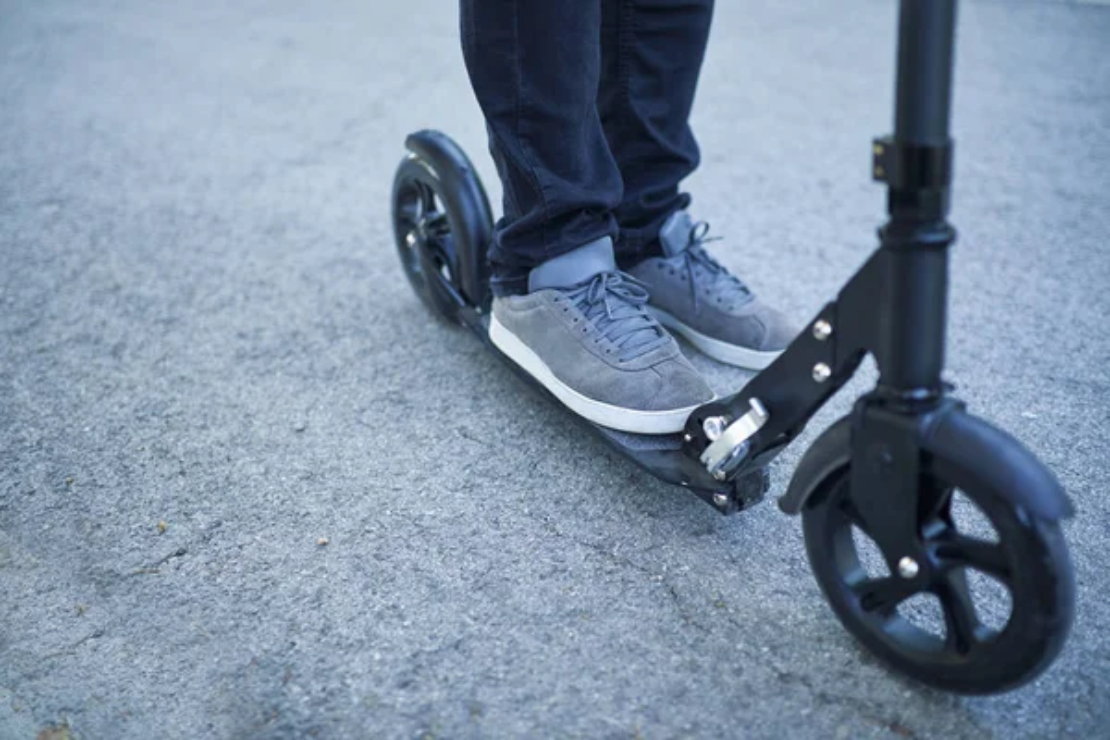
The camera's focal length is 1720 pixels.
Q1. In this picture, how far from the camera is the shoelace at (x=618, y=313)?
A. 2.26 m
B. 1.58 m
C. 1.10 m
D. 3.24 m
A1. B. 1.58 m

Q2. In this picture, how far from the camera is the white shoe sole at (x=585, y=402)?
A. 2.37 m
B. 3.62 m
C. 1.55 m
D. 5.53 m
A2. C. 1.55 m

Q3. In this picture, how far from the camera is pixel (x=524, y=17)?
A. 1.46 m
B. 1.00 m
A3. A. 1.46 m

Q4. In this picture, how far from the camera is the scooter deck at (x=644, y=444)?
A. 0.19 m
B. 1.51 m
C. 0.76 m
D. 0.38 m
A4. B. 1.51 m

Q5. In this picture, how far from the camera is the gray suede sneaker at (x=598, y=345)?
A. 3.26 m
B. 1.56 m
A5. B. 1.56 m

